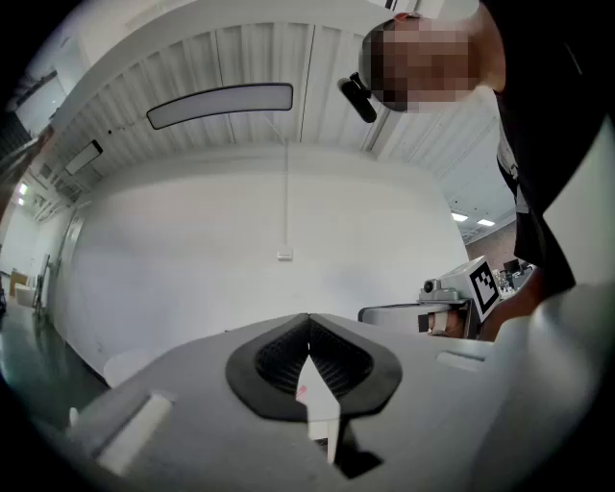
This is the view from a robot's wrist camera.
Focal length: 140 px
How much distance separates the camera from the point at 240,282?
That's 84.5 centimeters.
In this picture, how far from the camera is the point at 291,188?
Looks like 117.1 centimeters.
How much is the distance from the point at 272,132 to the point at 269,281?
They're about 153.4 centimeters apart.
What distance separates the point at 274,276 from the camera?
It's roughly 88.8 centimeters from the lens.
What is the direct line distance between the point at 326,281 and the point at 291,188?
Estimated: 79.3 centimeters.
Out of the point at 272,132 and the point at 326,281, which is closer in?
Should be the point at 326,281.
